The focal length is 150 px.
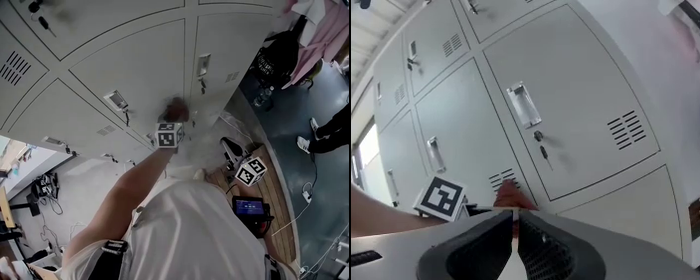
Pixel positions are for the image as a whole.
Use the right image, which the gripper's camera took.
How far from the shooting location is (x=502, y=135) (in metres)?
0.342

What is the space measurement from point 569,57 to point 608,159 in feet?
0.763

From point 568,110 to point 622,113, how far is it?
113 millimetres

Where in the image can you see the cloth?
(510, 196)

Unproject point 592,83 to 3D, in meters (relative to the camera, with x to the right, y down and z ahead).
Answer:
(0.142, -0.116, 0.296)

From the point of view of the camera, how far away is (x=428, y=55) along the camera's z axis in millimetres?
423

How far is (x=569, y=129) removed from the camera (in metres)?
0.306

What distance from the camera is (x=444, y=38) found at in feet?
1.333

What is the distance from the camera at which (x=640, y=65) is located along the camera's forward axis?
532 mm

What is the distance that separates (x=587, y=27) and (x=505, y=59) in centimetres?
21.5

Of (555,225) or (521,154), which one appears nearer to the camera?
(555,225)

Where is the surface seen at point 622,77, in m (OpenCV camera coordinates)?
(0.209, -0.131, 0.280)

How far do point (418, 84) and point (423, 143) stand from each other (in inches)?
8.34

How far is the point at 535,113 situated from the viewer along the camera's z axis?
325 mm

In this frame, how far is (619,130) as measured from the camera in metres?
0.281

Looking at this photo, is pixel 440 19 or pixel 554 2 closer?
pixel 554 2

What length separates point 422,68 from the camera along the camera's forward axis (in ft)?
1.399

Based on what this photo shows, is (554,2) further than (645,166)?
Yes
